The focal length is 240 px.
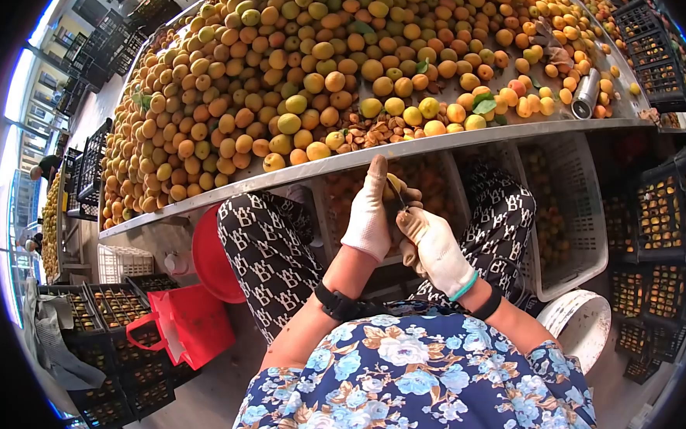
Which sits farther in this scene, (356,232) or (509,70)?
(509,70)

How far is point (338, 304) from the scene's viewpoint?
299 millimetres

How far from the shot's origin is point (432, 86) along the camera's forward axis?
1.399 feet

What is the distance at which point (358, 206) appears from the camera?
1.041 ft

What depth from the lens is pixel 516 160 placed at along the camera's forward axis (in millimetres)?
507

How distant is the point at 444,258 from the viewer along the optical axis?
0.269 meters

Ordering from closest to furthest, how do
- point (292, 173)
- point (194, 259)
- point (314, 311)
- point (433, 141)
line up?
point (314, 311), point (433, 141), point (292, 173), point (194, 259)

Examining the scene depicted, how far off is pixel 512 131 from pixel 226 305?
3.450 feet

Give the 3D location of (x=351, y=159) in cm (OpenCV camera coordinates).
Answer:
(1.3, -8.9, 38.6)

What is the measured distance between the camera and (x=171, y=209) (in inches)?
17.75

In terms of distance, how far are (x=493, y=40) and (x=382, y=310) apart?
28.17 inches

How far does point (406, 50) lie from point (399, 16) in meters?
0.093

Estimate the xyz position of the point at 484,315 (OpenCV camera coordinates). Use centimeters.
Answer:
(18.6, 13.8, 25.7)

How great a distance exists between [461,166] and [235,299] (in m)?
0.775

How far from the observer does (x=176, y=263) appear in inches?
26.70

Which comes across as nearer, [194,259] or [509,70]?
[509,70]

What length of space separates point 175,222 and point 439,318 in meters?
1.149

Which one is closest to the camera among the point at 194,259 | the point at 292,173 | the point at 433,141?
the point at 433,141

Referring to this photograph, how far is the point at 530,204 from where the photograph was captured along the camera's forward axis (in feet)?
1.171

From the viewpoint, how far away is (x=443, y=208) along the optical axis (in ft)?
1.964

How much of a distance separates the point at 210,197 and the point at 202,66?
28.6 cm

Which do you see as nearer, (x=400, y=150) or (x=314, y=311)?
(x=314, y=311)

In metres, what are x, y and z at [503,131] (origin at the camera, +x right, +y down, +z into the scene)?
(0.287, -0.148, 0.341)
